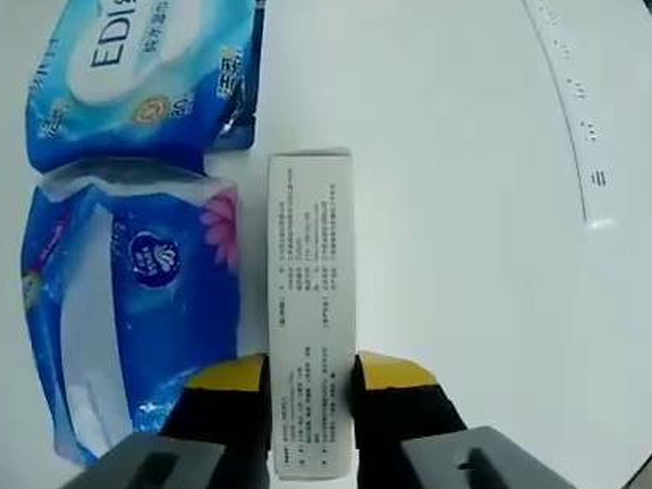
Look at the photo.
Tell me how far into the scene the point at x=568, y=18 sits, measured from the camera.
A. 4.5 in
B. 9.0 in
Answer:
B. 9.0 in
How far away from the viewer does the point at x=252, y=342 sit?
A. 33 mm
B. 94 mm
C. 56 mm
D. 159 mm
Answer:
D. 159 mm
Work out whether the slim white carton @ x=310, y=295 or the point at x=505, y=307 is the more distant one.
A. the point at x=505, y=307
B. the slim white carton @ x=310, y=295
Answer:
A. the point at x=505, y=307
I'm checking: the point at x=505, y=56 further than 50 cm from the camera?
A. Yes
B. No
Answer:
B. No
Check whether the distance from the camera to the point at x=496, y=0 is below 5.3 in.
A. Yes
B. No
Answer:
B. No
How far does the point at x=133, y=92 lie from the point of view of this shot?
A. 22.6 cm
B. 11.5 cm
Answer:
B. 11.5 cm
